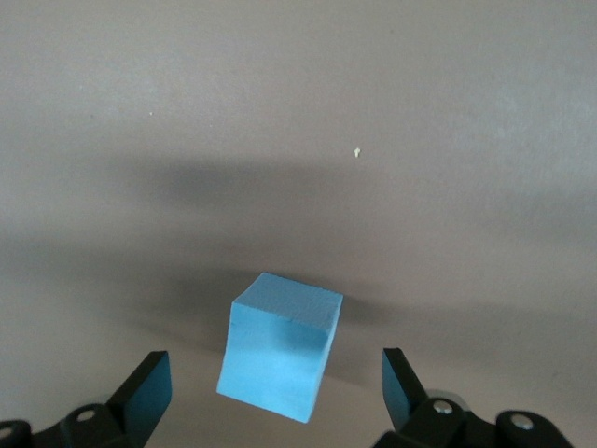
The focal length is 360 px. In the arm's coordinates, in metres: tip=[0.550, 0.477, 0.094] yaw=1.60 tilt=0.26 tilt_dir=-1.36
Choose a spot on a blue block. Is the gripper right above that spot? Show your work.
Blue block: at (283, 319)
Going straight down, the gripper lands at: (296, 324)
Offset right in the picture ≈ -0.007 m
Offset up in the picture ≈ 0.003 m
Picture right, in the arm's axes = (cos(yaw), sin(yaw)) = (cos(1.60), sin(1.60)) = (-0.029, 1.000)
Picture up, in the arm's axes = (-sin(yaw), cos(yaw)) = (-1.000, -0.029)
Move = offset right × picture right + offset up × picture up = -0.007 × (-0.029, 1.000) + 0.003 × (-1.000, -0.029) = (-0.003, -0.007) m
Target = tip + move = (0.550, 0.477) + (-0.003, -0.007) = (0.547, 0.470) m
Length of the move = √((-0.003)² + (-0.007)²) = 0.008 m
Lined up (within 0.02 m)? 0.008 < 0.02, so yes
